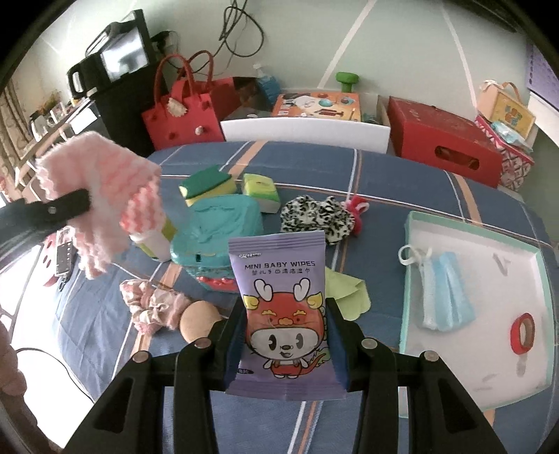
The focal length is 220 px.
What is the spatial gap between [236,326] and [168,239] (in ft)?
0.71

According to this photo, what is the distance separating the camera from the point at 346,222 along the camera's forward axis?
0.23 metres

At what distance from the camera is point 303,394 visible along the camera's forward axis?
0.09 m

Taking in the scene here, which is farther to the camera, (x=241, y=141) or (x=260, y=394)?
(x=241, y=141)

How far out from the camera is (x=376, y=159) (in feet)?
1.16

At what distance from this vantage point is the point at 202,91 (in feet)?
1.44

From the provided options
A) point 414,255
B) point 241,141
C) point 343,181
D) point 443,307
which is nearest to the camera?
point 443,307

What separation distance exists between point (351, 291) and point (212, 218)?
152mm

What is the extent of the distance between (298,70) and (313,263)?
2.413ft

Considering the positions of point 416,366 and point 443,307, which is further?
point 443,307

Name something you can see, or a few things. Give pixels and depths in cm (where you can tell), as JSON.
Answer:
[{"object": "leopard-print scrunchie", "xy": [314, 217], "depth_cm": 22.5}, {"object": "red tape roll", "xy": [522, 332]}, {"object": "teal wipes box", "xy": [217, 231], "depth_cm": 17.9}, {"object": "green cloth", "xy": [346, 293], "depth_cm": 20.5}, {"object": "pink scrunchie", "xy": [150, 307], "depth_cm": 21.1}, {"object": "blue face mask", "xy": [444, 290], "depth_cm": 17.7}]

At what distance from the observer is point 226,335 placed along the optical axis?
0.08 meters

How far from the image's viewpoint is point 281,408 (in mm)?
158

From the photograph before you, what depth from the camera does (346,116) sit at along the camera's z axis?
0.43 m

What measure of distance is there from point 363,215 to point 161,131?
2.078 ft

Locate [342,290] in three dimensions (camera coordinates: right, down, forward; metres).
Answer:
(0.059, 0.043, 0.206)

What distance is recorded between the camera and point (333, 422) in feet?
0.47

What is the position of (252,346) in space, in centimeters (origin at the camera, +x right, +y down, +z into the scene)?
(-1.5, 4.9, 9.6)
